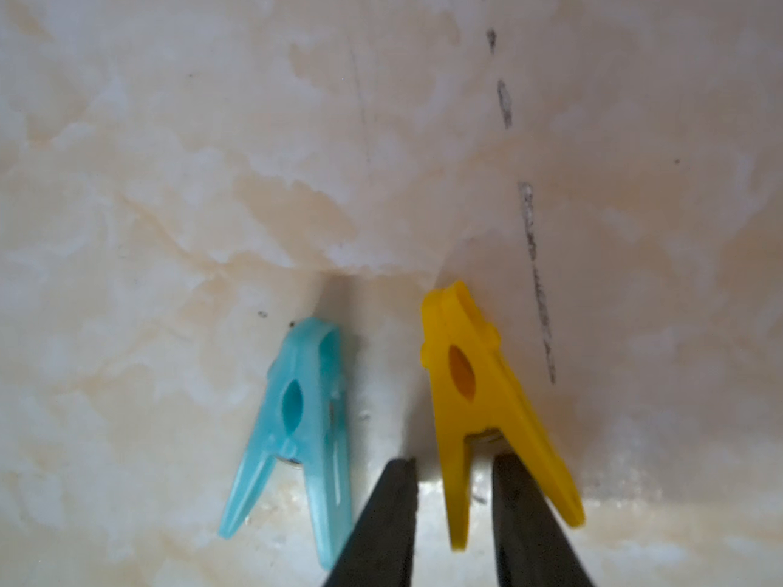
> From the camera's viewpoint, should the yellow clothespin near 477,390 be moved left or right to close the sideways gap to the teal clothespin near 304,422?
left
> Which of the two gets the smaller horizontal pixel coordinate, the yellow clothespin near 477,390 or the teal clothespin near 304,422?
the teal clothespin
